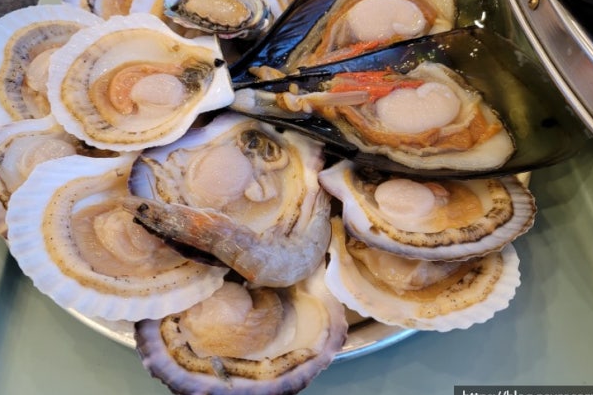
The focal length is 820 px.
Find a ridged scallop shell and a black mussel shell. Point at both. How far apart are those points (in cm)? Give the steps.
Ridged scallop shell: at (98, 244), depth ≈ 40.8 cm
Black mussel shell: at (482, 72), depth ≈ 46.7 cm
Offset in the image plane ≈ 22.3 cm
Depth offset = 46.7 - 40.8 = 5.9 cm
Distance = √(offset in the image plane² + depth offset²) = √(22.3² + 5.9²) = 23.1 cm
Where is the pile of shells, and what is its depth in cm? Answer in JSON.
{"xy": [266, 146], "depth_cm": 44.1}
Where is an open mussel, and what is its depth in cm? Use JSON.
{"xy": [426, 106], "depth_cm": 45.4}
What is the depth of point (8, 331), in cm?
42.2
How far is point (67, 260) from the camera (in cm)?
39.5
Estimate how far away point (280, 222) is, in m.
0.420
